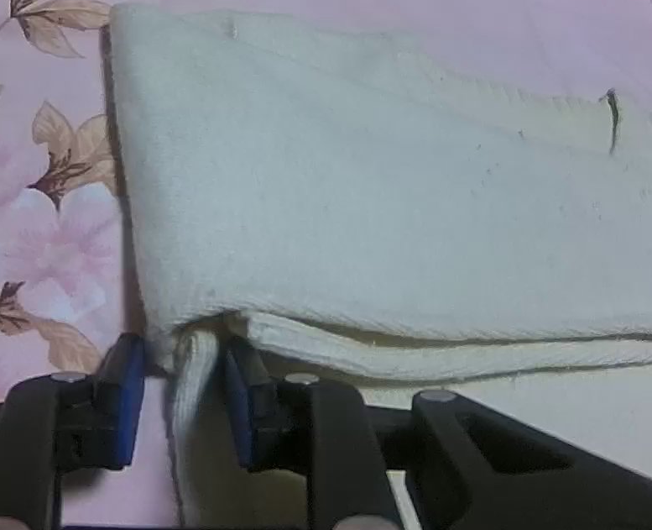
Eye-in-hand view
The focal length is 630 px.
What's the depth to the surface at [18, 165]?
16.6 centimeters
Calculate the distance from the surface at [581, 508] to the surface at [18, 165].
16.7 centimeters
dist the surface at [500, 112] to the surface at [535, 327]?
12.7 centimeters
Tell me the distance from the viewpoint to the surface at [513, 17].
37.0 centimeters
